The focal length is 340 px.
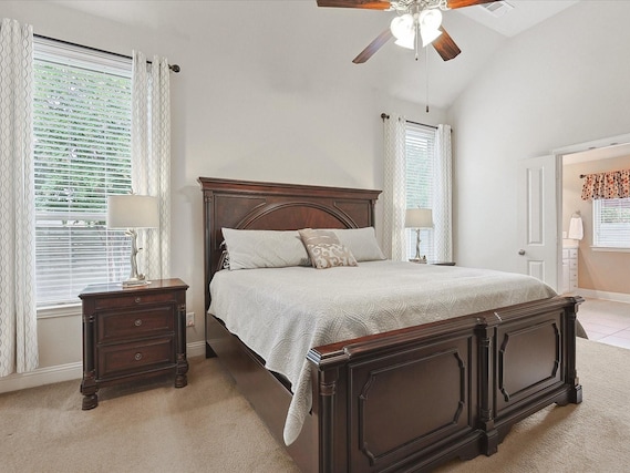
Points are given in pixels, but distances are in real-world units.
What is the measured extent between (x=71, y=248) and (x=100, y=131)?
0.99 metres

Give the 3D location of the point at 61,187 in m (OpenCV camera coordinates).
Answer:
(-1.99, -0.38, 2.76)

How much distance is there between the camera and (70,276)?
2.81m

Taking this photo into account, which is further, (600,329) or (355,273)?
(600,329)

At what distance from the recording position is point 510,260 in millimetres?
4300

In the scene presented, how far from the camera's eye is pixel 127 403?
7.69ft

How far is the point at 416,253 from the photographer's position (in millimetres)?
4478

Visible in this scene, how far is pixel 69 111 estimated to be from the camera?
2.77 metres

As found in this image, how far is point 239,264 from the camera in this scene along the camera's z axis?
9.32ft

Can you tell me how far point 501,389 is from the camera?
1803 mm

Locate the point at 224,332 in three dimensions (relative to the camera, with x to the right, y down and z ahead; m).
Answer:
(-0.67, 0.72, 2.58)

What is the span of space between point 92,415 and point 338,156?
10.7ft

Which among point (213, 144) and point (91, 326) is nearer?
point (91, 326)

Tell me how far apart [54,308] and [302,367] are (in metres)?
2.40

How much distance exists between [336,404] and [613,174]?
6724 millimetres

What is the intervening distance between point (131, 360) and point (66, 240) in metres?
1.15

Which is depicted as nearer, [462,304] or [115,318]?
[462,304]

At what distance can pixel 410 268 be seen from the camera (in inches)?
108

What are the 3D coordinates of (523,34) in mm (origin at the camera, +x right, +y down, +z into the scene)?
(2543, -2458, 4087)

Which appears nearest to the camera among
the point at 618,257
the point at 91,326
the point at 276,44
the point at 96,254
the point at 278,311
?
the point at 278,311

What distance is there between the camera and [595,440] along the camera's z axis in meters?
1.80

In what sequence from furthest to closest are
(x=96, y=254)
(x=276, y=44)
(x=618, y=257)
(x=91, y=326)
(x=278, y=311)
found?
(x=618, y=257)
(x=276, y=44)
(x=96, y=254)
(x=91, y=326)
(x=278, y=311)

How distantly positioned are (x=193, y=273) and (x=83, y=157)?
1.29 m
